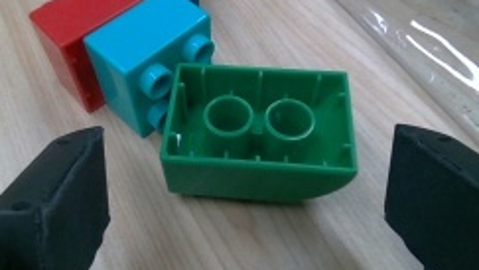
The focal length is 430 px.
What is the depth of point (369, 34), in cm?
16.0
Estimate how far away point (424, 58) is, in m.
0.153
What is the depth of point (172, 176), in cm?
11.2
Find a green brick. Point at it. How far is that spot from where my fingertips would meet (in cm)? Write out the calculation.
Where the fingertips would meet: pixel (244, 147), depth ≈ 11.2 cm
Green brick: pixel (257, 131), depth ≈ 11.5 cm
Ahead = object depth - fingertip depth = 11.5 - 11.2 = 0.3 cm
Right of the fingertips ≈ 0.4 cm
Down from the fingertips ≈ -0.4 cm
Distance = √(ahead² + right² + down²) = √(0.3² + 0.4² + (-0.4)²) = 0.6 cm
